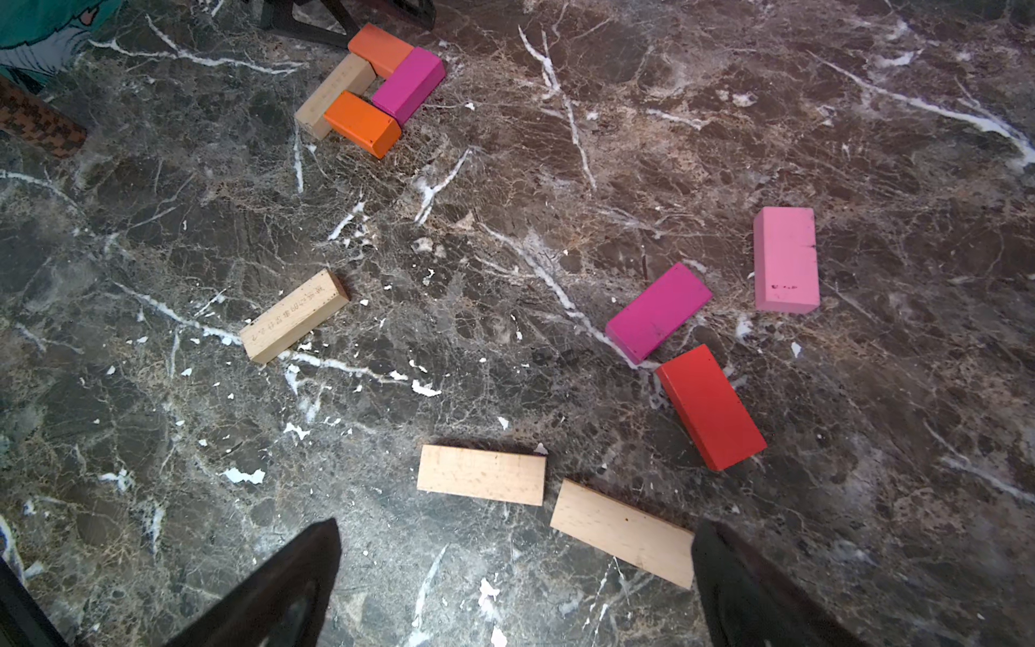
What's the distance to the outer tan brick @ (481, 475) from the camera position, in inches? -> Approx. 8.3 in.
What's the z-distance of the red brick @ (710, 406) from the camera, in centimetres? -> Approx. 20.4 cm.
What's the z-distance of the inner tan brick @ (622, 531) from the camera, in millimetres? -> Approx. 194 mm.
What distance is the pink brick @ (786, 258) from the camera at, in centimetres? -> Approx. 21.9 cm.
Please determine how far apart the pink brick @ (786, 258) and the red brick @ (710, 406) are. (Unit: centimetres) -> Approx. 9.9 cm.
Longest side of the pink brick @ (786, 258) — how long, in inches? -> Approx. 2.5 in.
